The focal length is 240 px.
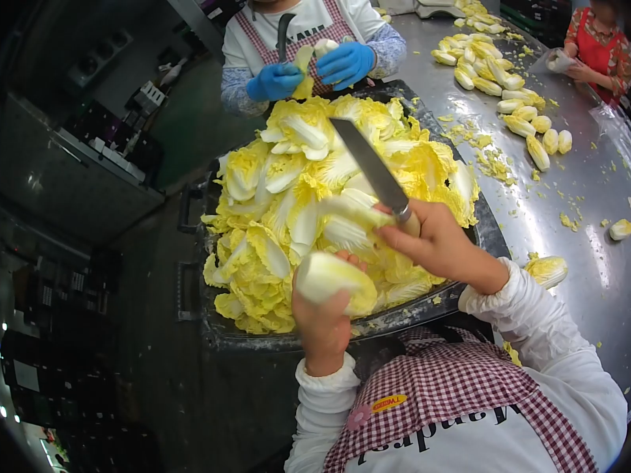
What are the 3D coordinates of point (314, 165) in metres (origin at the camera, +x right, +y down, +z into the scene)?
(-0.002, -0.126, 0.419)

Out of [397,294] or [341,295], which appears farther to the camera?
[397,294]

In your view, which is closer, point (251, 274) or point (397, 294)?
point (397, 294)

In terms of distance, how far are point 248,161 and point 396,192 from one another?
414 mm

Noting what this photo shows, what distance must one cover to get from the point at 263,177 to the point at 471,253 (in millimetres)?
383

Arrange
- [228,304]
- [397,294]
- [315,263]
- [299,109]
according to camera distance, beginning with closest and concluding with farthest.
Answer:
1. [315,263]
2. [397,294]
3. [299,109]
4. [228,304]

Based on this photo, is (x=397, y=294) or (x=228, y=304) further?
(x=228, y=304)

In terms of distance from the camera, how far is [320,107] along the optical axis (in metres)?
0.42

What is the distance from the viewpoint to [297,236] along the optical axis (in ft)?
1.42

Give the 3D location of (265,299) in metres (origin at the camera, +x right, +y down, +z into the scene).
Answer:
(-0.096, 0.122, 0.452)

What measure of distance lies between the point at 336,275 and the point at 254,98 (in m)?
0.42

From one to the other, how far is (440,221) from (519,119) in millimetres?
589

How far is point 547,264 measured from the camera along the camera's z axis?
32.1cm

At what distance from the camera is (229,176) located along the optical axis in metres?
0.49

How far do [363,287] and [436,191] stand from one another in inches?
8.56

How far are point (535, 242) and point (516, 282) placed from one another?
348mm

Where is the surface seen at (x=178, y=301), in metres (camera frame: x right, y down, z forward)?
(-0.320, 0.152, 0.486)

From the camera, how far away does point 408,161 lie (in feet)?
1.18

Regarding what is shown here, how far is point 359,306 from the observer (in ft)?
0.89

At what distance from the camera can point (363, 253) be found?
1.143ft

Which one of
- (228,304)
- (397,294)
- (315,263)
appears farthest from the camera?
(228,304)

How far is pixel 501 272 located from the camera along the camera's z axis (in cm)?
20.7

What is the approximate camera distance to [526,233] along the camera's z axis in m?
0.41
